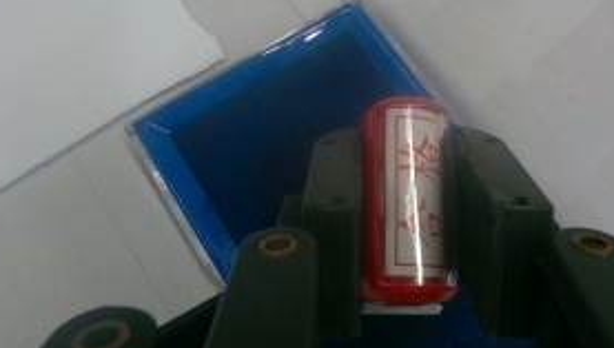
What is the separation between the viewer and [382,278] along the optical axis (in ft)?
0.284

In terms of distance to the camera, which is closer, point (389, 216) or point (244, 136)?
point (389, 216)

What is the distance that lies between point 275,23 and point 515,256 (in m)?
0.133

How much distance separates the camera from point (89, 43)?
17.6cm

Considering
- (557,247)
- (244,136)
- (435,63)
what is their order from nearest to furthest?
(557,247) < (244,136) < (435,63)

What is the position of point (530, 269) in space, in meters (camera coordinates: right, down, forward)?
(0.035, 0.015, 0.073)

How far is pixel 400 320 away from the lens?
0.134 meters

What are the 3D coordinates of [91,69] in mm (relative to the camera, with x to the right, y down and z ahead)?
(-74, -36, 173)

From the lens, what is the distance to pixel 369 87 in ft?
0.499

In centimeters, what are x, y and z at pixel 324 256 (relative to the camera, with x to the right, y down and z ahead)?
(0.3, 1.3, 7.8)

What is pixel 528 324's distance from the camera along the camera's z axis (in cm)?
7.5

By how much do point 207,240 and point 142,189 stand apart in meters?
0.035

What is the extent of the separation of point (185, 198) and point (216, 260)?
20 millimetres

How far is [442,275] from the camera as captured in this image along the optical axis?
0.087 m

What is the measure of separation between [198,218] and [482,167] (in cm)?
8.7

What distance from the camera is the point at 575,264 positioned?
6.3cm

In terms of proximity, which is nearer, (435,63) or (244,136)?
(244,136)

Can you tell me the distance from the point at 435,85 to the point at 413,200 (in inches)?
3.60

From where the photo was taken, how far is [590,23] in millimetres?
173

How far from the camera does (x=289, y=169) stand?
0.146 meters

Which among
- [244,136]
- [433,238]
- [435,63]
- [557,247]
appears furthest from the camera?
[435,63]

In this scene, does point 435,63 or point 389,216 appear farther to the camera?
point 435,63

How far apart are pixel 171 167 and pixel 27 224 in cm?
5.1
